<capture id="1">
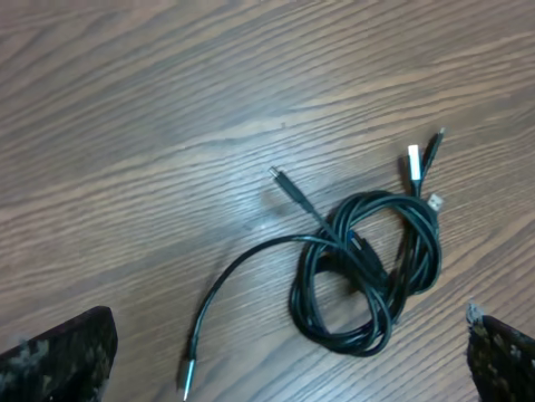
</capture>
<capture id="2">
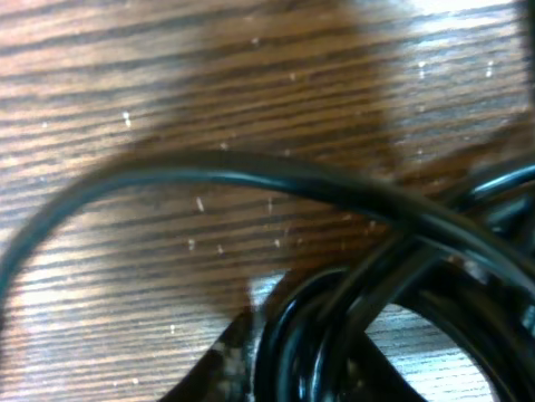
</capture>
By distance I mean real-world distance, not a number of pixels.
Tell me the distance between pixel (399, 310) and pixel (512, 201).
35 mm.
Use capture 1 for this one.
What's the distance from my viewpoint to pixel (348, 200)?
270 mm.
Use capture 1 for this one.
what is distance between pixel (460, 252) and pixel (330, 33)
222 mm.
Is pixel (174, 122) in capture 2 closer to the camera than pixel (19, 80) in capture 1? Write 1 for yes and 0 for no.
1
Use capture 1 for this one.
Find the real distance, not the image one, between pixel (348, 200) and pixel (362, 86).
109 mm.
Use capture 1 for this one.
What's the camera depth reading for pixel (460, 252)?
300 mm.
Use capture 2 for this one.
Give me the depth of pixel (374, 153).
73 mm.
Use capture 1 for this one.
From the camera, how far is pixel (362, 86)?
310 mm.
